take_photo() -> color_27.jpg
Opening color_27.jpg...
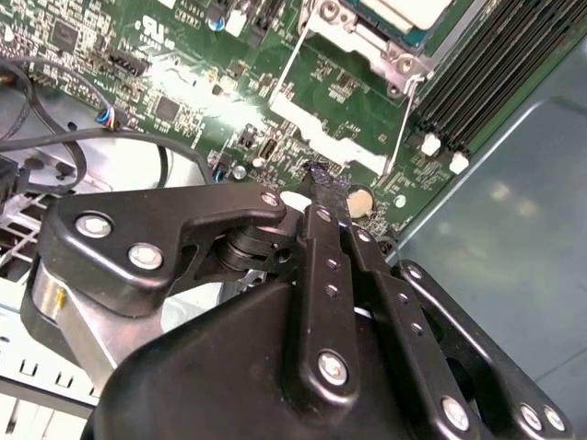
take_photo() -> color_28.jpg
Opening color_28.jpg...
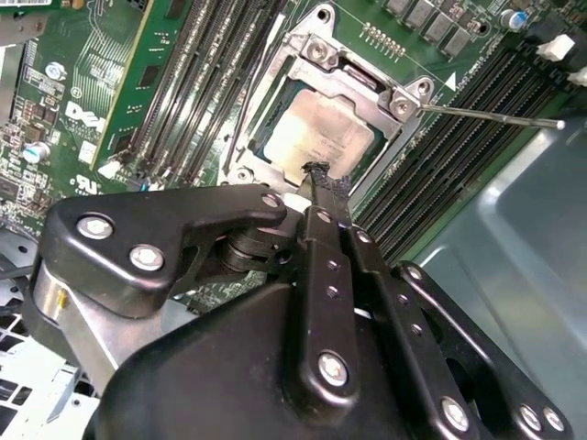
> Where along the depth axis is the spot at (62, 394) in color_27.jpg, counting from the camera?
The spot at (62, 394) in color_27.jpg appears at a camera distance of 20.2 cm.
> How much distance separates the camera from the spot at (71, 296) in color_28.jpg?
Measured from the camera, the spot at (71, 296) in color_28.jpg is 6.9 cm away.
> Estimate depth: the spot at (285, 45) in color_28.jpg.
From where the picture was taken, the spot at (285, 45) in color_28.jpg is about 15.8 cm away.
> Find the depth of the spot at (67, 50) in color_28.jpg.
The scene depth at the spot at (67, 50) in color_28.jpg is 16.1 cm.
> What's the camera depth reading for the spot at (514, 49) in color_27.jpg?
By my estimate, the spot at (514, 49) in color_27.jpg is 18.0 cm from the camera.
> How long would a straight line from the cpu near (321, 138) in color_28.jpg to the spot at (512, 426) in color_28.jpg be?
The distance separating the cpu near (321, 138) in color_28.jpg and the spot at (512, 426) in color_28.jpg is roughly 13.1 cm.
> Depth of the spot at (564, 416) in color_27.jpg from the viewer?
The distance from the camera to the spot at (564, 416) in color_27.jpg is 8.8 cm.
